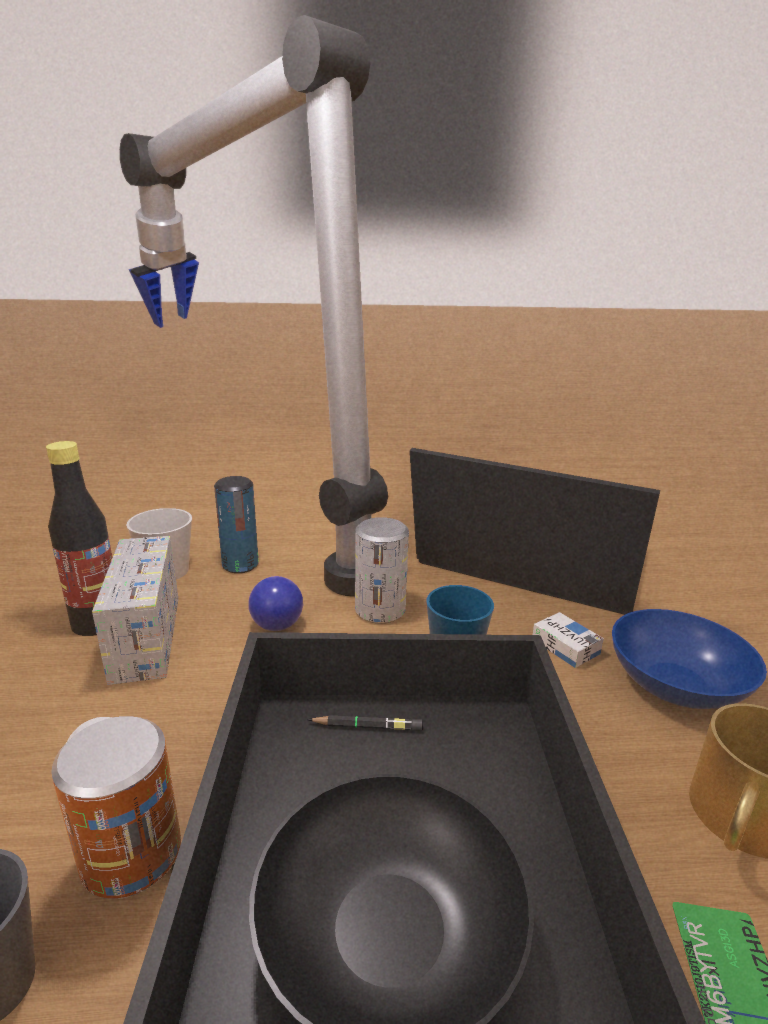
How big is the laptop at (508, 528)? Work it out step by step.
Physical size: about 30.5 cm
Edges: (414, 513), (645, 552)
Apparent size = sqrt((645 - 414)^2 + (552 - 513)^2) = 234 px
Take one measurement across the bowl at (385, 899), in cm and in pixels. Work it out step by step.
Physical size: about 18.5 cm
Edges: (250, 899), (531, 899)
Apparent size = 531 - 250 = 281 px
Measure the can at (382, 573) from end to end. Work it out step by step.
Physical size: about 13.3 cm
Edges: (382, 517), (382, 623)
Apparent size = 623 - 517 = 106 px
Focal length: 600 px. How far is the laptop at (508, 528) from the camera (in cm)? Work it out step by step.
Depth = focal length * physical size / apparent size = 600 * 30.5 / 234 = 78.2 cm
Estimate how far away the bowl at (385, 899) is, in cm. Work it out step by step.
Depth = focal length * physical size / apparent size = 600 * 18.5 / 281 = 39.5 cm
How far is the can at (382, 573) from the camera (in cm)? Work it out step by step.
Depth = focal length * physical size / apparent size = 600 * 13.3 / 106 = 75.3 cm
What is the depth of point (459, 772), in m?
0.548
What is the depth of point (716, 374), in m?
2.371
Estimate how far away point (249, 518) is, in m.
0.844
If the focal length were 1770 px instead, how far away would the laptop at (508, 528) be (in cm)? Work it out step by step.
Depth = focal length * physical size / apparent size = 1770 * 30.5 / 234 = 230.7 cm
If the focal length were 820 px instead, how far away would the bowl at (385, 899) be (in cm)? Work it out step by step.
Depth = focal length * physical size / apparent size = 820 * 18.5 / 281 = 54.0 cm
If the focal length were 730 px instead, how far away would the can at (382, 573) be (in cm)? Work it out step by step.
Depth = focal length * physical size / apparent size = 730 * 13.3 / 106 = 91.6 cm
